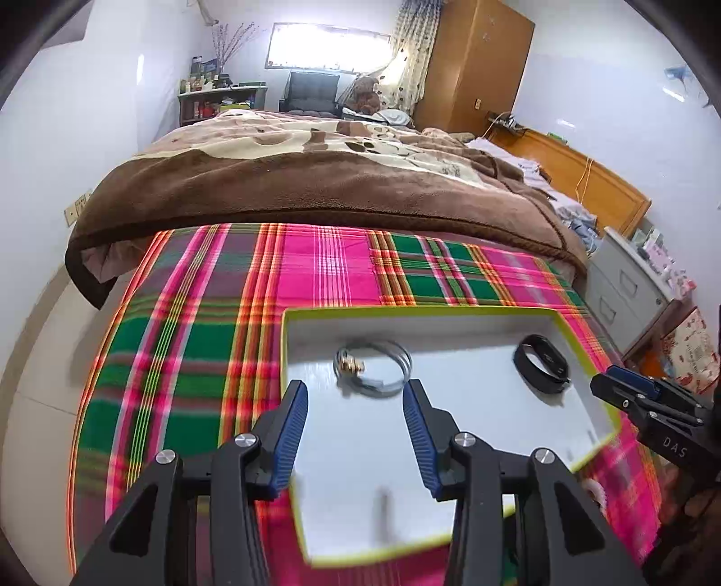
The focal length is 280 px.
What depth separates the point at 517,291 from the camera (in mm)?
313

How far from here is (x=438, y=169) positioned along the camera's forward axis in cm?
90.5

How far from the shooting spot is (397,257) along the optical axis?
304 mm

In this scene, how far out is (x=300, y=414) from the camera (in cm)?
10.7

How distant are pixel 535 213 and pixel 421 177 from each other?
17.23 inches

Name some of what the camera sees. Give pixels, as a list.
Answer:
- black band bracelet [543,365]

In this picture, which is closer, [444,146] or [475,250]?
[475,250]

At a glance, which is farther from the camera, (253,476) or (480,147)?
(480,147)

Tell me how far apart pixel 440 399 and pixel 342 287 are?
131 mm

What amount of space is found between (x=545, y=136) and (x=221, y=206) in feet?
6.527

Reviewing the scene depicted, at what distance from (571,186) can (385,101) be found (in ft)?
6.183

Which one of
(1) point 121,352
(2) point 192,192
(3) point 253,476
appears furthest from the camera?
(2) point 192,192

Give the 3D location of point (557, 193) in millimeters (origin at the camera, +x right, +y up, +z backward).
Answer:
(1082, 661, -1099)

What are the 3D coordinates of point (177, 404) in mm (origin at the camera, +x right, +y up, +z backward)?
(-117, -58, -145)

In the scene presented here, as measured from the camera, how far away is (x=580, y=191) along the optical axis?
1.071 m

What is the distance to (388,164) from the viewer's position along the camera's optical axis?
768 millimetres

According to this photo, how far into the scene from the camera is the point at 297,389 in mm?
109

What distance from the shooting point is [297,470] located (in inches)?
5.41
